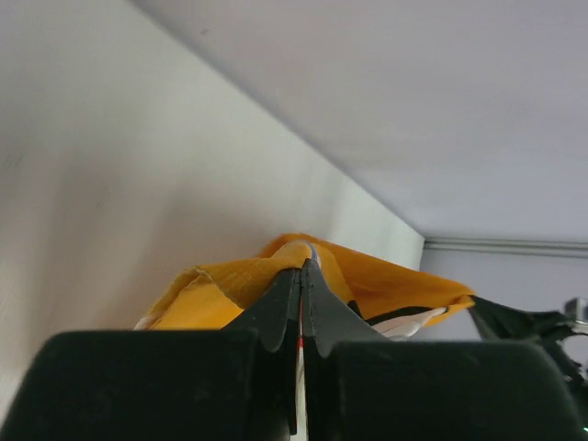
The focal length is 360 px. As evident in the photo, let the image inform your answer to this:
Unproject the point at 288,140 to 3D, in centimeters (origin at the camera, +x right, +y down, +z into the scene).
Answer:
(-1.8, -14.7, 65.3)

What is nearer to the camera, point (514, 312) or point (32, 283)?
point (32, 283)

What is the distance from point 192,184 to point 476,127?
1.367ft

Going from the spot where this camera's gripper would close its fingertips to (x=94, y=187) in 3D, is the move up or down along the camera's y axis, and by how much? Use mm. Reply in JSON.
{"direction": "up", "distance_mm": 58}

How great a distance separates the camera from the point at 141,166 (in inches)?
18.17

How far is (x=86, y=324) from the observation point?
415mm

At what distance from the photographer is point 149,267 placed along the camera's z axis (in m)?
0.468

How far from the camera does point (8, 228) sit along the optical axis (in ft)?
1.192

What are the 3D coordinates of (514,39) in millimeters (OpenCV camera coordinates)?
(219, -185, 362)

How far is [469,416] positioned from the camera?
1.14 inches

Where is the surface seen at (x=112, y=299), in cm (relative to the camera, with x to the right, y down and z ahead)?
(-22.7, 9.6, 43.5)

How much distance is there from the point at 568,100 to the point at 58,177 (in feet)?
1.948

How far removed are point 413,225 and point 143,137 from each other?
76.2 cm

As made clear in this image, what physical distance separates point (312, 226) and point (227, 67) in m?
0.322

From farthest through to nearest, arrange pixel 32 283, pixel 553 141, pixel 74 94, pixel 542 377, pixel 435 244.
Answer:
pixel 435 244 > pixel 553 141 > pixel 74 94 > pixel 32 283 > pixel 542 377

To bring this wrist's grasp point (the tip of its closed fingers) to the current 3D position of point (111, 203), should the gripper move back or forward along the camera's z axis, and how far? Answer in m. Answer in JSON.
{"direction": "forward", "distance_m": 0.286}

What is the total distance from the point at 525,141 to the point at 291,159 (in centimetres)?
37.0

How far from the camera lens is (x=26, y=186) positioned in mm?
374

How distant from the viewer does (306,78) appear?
20.09 inches

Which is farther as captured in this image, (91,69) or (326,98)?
(326,98)

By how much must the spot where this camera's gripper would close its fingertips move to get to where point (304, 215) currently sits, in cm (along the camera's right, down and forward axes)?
(1.0, -3.0, 53.5)

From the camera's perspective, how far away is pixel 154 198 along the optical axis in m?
0.475

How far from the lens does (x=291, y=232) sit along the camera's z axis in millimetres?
659

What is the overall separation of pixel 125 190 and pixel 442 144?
0.476 m

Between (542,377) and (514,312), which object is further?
(514,312)

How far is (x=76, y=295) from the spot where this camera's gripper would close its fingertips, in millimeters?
369

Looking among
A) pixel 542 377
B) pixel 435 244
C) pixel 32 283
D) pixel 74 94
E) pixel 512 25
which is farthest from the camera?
pixel 435 244
